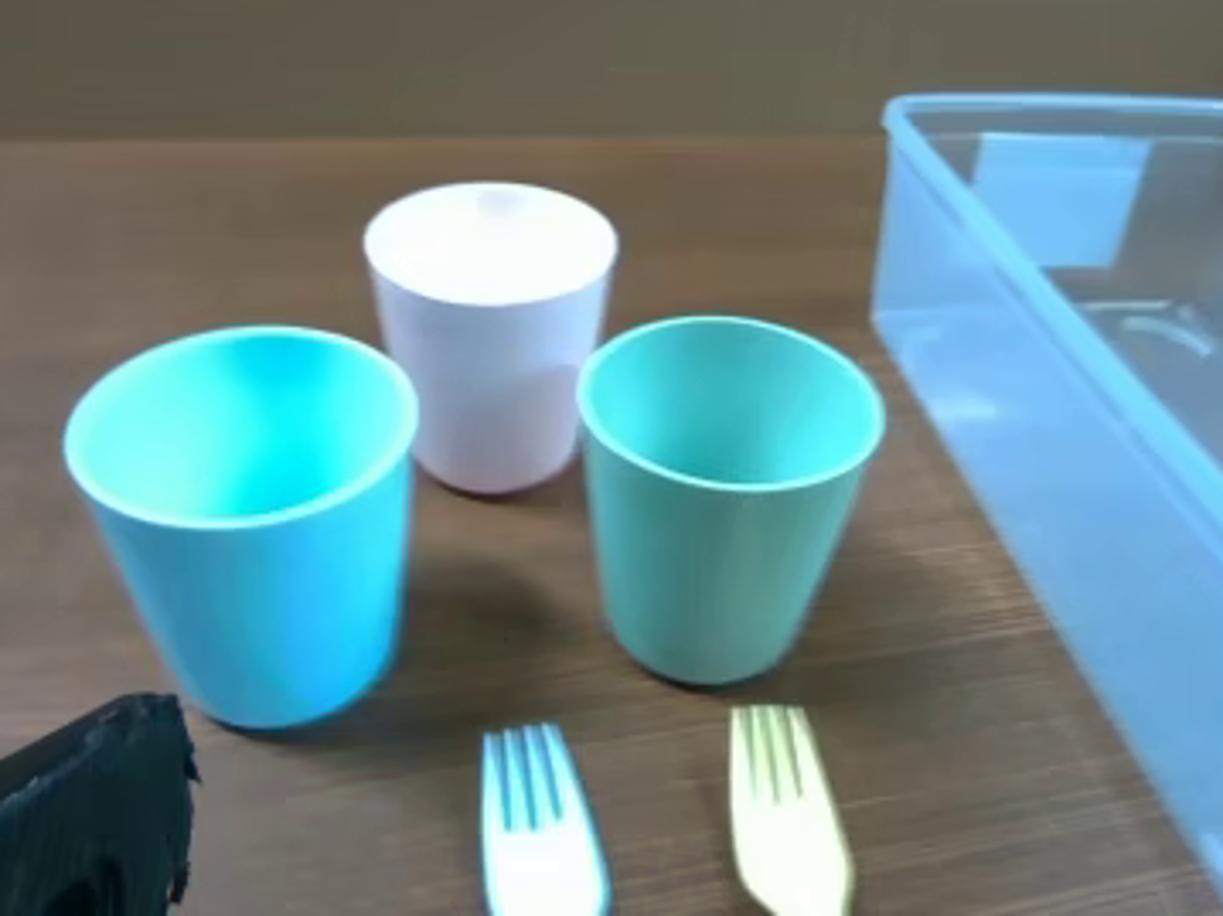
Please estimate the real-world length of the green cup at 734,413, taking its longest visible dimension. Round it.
4 in
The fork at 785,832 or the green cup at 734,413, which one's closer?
the fork
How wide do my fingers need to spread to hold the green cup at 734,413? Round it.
3 in
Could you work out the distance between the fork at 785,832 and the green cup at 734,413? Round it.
5 in
